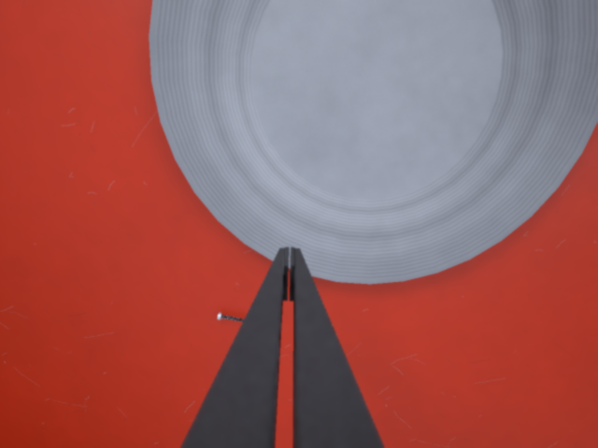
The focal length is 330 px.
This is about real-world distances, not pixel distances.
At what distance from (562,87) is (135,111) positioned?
0.26 metres

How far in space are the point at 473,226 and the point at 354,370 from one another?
0.14 m

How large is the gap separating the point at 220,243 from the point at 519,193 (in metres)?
0.20

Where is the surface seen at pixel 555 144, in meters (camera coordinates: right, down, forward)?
(0.153, -0.048, 0.199)

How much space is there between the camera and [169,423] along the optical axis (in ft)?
0.94

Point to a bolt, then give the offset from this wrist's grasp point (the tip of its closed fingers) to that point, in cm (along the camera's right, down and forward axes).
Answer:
[229,317], offset (-4.8, 5.2, 10.0)

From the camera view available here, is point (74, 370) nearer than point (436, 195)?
No

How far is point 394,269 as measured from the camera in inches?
8.75

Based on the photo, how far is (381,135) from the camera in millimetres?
209

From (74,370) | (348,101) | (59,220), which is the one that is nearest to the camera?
(348,101)

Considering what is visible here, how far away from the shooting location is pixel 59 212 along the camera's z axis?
23.1cm

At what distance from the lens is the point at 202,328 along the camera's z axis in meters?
0.26

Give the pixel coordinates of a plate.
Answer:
(375, 121)

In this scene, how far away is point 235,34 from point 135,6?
6.2 centimetres

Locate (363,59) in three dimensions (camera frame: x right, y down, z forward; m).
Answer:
(0.038, -0.097, 0.196)

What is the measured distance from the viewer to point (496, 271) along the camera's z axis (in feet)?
0.79

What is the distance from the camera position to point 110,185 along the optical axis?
0.737 feet

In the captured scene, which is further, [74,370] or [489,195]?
[74,370]

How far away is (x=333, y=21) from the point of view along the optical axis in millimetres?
191
